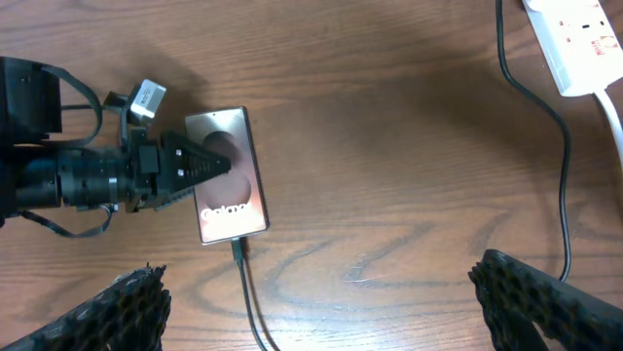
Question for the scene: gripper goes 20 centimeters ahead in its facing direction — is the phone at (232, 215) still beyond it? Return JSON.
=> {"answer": true}
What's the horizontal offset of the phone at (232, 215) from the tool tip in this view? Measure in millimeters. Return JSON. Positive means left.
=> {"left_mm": 94}
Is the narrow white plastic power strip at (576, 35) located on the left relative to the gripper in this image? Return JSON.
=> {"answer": false}
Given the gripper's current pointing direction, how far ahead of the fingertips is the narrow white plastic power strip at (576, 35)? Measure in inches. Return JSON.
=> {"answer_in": 12}
